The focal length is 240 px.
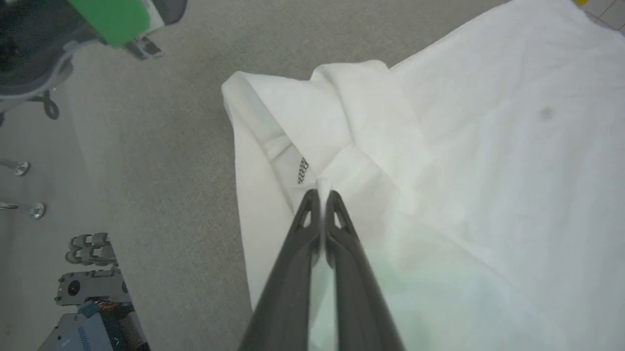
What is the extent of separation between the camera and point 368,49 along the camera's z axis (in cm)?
18.9

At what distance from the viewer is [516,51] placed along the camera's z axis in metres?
0.175

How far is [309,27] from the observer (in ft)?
0.668

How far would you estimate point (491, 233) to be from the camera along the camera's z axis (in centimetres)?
15.2

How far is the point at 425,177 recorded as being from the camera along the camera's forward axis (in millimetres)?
160

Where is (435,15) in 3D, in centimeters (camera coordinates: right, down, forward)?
(10.0, -12.9, 18.9)

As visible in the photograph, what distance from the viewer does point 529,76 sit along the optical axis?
172 millimetres

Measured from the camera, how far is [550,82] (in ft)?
0.553

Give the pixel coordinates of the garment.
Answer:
[488, 146]

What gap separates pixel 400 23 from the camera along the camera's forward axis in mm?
190

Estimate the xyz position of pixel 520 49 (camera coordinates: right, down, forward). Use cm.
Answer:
(15.9, -9.6, 17.5)

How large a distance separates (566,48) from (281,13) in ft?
0.753
